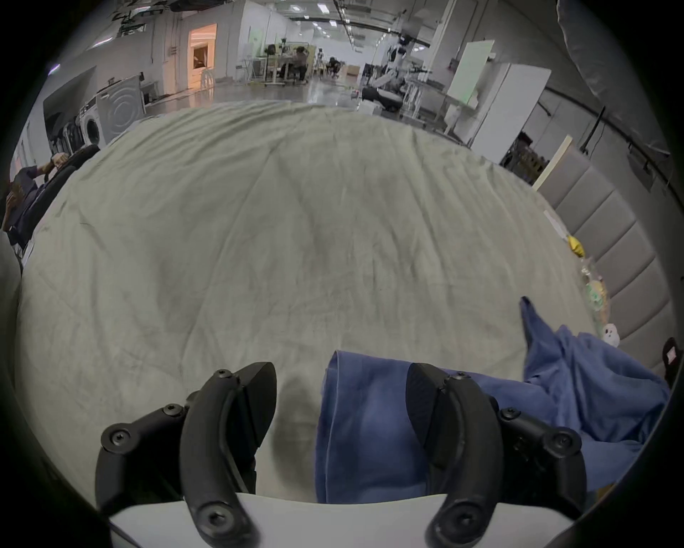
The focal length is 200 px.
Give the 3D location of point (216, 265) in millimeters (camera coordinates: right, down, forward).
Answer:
(-103, -8, 146)

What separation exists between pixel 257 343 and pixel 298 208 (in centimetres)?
13.7

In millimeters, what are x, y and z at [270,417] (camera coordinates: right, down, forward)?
(-41, 81, 93)

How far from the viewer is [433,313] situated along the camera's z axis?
0.163 metres

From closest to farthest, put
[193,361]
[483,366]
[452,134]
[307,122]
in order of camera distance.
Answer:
[193,361]
[483,366]
[307,122]
[452,134]

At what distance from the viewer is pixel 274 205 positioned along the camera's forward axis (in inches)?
7.67

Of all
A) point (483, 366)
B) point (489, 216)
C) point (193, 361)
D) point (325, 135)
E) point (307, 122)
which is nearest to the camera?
point (193, 361)

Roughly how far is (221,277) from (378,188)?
0.695 ft

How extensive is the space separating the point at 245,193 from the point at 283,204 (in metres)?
0.049

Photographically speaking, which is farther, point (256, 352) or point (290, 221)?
point (290, 221)

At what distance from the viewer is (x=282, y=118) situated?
363 millimetres

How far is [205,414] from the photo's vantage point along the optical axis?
0.160 feet

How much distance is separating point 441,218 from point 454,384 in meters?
0.230

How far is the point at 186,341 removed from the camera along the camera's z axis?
0.361ft

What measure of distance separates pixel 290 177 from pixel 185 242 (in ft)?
0.472

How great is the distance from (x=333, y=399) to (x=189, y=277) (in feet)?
0.467

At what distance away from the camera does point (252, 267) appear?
152 mm

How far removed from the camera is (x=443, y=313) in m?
0.165

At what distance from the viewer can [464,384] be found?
6.9 cm

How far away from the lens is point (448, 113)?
2910 millimetres

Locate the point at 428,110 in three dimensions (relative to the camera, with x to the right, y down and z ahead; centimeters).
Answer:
(199.8, -381.5, 340.1)

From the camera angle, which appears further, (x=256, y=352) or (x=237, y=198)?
(x=237, y=198)

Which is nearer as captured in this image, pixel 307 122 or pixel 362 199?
pixel 362 199
